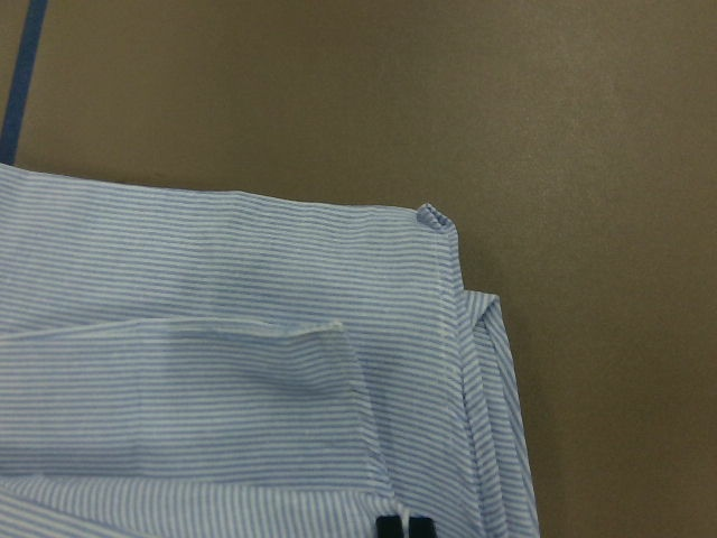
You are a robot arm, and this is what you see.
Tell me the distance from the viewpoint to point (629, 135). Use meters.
0.212

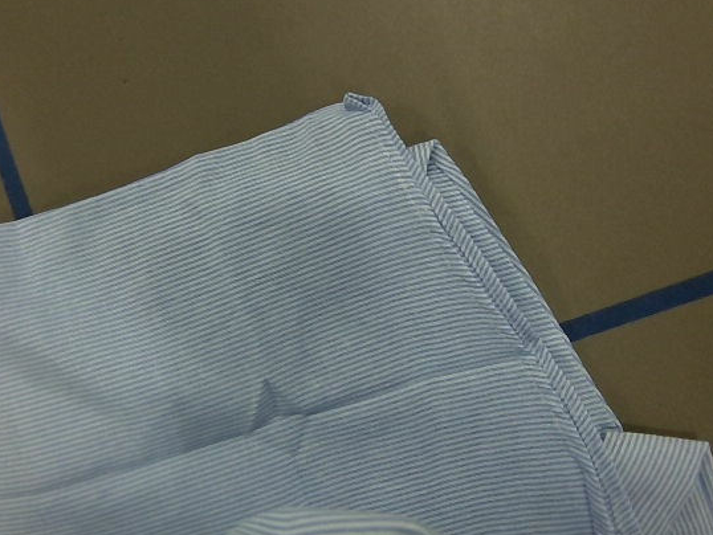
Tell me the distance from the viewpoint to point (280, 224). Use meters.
0.277

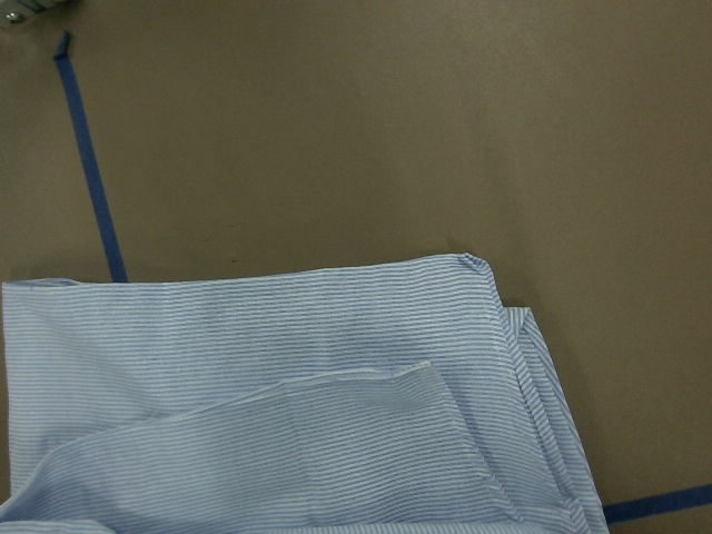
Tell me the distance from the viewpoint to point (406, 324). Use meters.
0.273

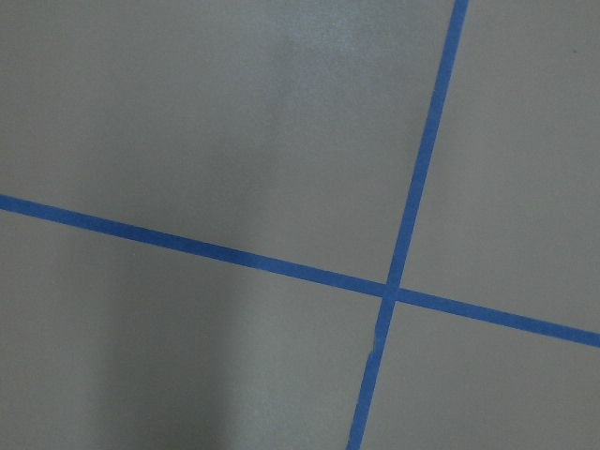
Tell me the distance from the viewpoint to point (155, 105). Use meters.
0.302

